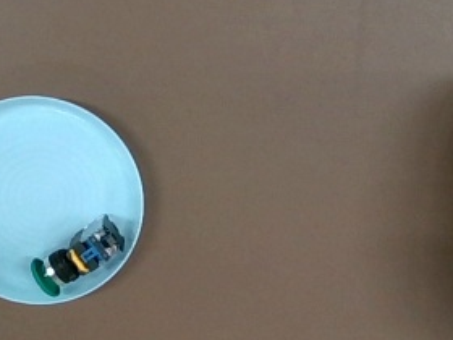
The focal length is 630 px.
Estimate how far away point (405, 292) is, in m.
0.583
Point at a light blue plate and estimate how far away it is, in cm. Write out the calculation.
Position in the image: (31, 167)
Endpoints: (36, 97), (36, 303)
Size in the image = 303 − 97 = 206 px
Real size ≈ 18.3 cm
Distance from the camera = focal length × real size ÷ size in the image = 630 × 18.3 ÷ 206 = 56.0 cm
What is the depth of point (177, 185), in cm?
56.0
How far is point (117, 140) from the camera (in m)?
0.530
